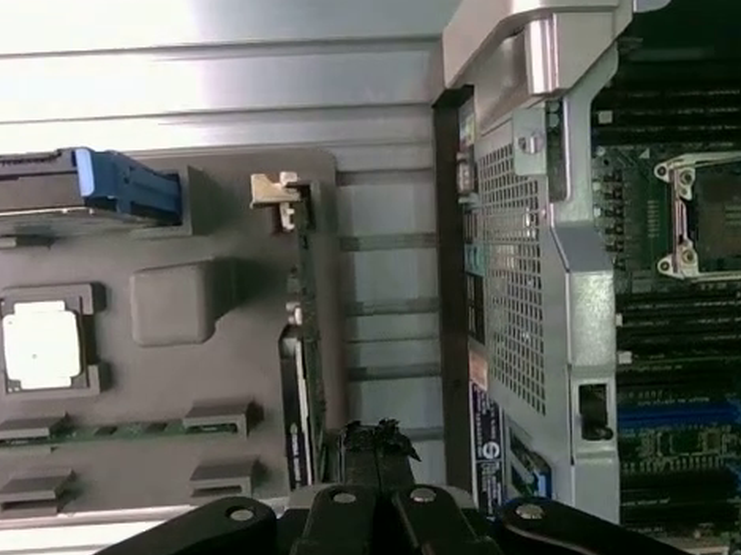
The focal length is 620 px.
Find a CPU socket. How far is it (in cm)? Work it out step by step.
Pixel: (738, 204)
Edges: (735, 151), (739, 276)
Size in the image = √((739 − 735)² + (276 − 151)²) = 125 px
Physical size ≈ 7.4 cm
Depth = focal length × physical size ÷ size in the image = 620 × 7.4 ÷ 125 = 36.7 cm
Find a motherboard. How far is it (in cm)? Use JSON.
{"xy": [724, 169], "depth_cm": 36.2}
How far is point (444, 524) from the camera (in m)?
0.10
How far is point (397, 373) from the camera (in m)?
0.38
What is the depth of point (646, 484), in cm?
36.9
